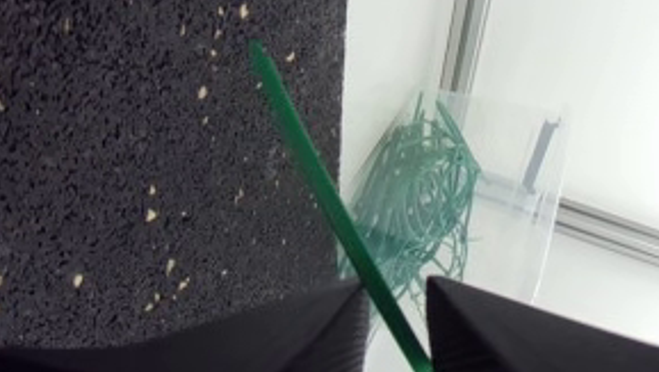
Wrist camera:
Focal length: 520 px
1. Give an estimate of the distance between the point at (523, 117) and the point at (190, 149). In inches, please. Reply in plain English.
The 3D distance between the point at (523, 117) and the point at (190, 149) comes to 16.4 inches.
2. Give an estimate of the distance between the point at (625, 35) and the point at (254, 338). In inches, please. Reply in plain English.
The 3D distance between the point at (625, 35) and the point at (254, 338) comes to 26.0 inches.
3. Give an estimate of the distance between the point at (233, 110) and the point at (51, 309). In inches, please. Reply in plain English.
The 3D distance between the point at (233, 110) and the point at (51, 309) comes to 4.4 inches.
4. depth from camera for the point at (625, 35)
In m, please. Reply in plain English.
The point at (625, 35) has a depth from the camera of 0.559 metres.
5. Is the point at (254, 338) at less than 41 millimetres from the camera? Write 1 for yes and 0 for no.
0
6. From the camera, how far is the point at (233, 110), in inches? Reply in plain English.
The point at (233, 110) lies at roughly 8.5 inches from the camera.
